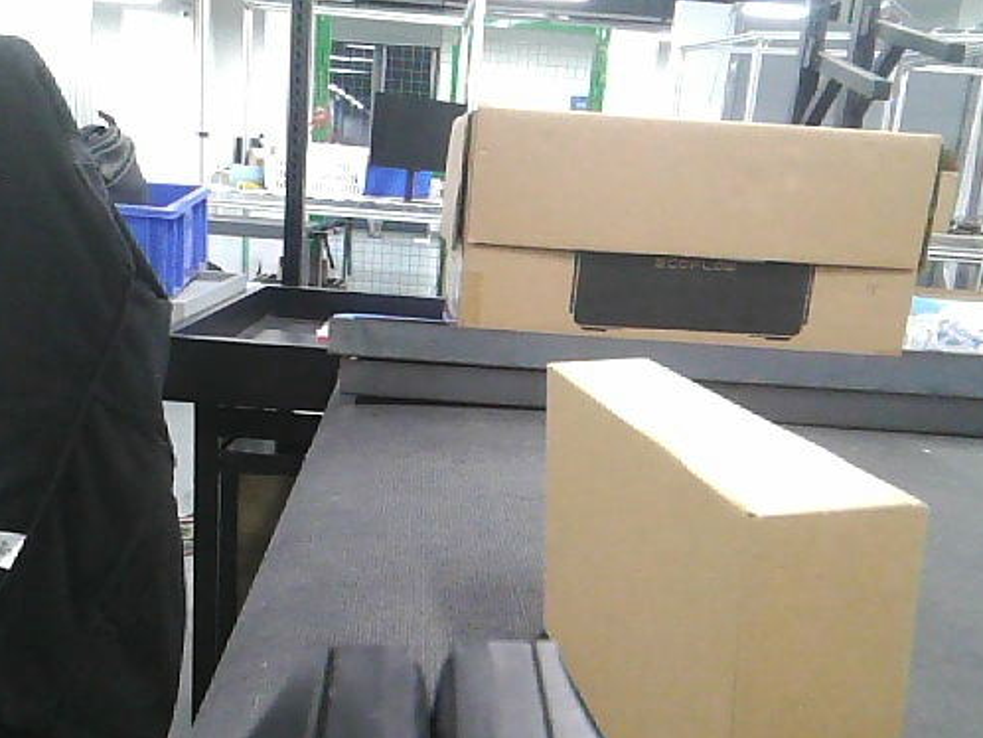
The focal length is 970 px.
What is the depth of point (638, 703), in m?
0.36
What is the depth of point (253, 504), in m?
1.60
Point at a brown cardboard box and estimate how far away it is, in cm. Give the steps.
Location: (658, 229)
Endpoints: (446, 215), (921, 245)
Apparent size = sqrt((921 - 446)^2 + (245 - 215)^2) = 476 px
True size ≈ 48.4 cm
Distance = focal length * true size / apparent size = 970 * 48.4 / 476 = 98.6 cm
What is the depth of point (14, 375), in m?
0.85
